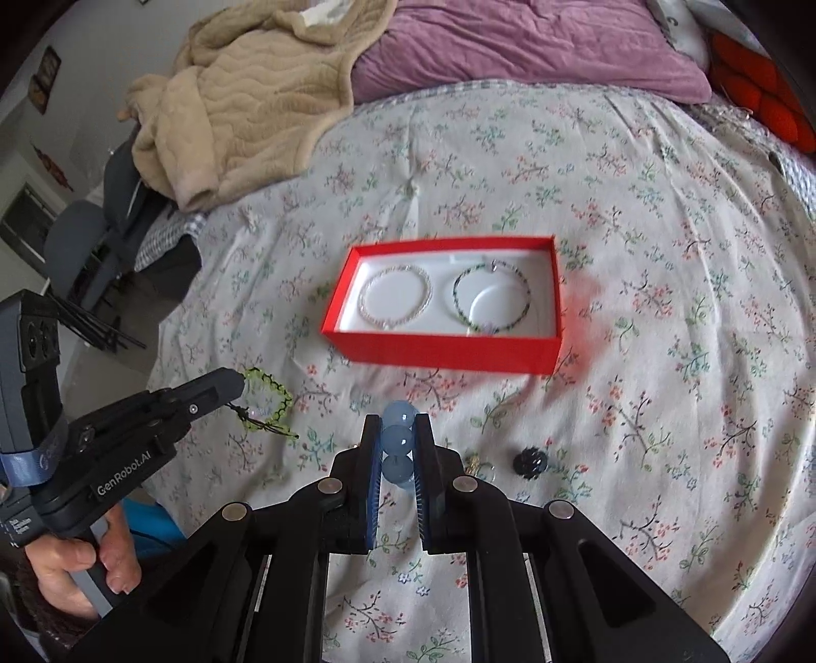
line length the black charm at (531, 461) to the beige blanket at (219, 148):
867 mm.
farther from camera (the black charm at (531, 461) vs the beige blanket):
The beige blanket.
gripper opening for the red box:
108 mm.
